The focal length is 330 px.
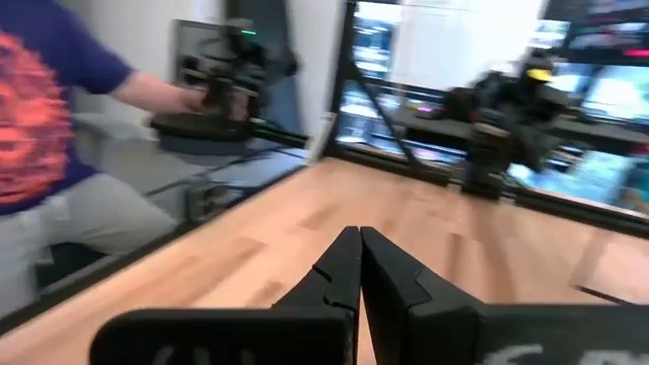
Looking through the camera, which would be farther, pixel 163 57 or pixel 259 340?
pixel 163 57

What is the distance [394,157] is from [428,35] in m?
2.841

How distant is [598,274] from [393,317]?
56.7cm

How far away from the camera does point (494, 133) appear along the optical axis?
0.540 m

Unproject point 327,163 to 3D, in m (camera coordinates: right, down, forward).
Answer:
(-0.008, -0.045, 0.781)

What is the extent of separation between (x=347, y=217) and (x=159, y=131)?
161.4 centimetres

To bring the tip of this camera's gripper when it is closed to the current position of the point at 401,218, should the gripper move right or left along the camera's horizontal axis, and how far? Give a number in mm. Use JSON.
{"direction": "right", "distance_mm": 110}

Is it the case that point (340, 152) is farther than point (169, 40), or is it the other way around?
point (169, 40)

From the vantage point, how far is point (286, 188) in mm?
610

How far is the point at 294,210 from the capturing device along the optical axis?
532 millimetres

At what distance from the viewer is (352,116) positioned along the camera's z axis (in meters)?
0.821

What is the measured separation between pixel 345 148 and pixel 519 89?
411mm

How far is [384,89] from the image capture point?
3513 millimetres

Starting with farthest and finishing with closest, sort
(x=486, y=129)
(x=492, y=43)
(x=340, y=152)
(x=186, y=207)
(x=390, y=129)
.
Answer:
(x=492, y=43)
(x=340, y=152)
(x=390, y=129)
(x=486, y=129)
(x=186, y=207)

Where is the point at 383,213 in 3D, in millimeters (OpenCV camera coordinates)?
(92, 53, 567)

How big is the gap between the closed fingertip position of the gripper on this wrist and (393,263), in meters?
0.032

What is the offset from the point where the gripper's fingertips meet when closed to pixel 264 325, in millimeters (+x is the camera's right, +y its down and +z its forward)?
(-18, -3, -74)

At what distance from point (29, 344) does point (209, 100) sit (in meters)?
0.523

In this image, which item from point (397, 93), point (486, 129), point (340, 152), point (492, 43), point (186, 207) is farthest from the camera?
point (397, 93)

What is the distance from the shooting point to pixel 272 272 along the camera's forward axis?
380 mm

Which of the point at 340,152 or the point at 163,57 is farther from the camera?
the point at 163,57

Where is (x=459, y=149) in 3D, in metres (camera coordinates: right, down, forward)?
(0.423, -0.108, 1.071)

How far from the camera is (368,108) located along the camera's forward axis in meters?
0.825

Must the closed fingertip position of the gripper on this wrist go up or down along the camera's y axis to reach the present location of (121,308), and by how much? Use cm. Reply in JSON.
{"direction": "down", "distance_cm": 9.8}

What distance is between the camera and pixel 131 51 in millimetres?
2582

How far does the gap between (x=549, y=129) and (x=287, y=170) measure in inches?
18.73

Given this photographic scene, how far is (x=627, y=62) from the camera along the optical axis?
3.548 feet
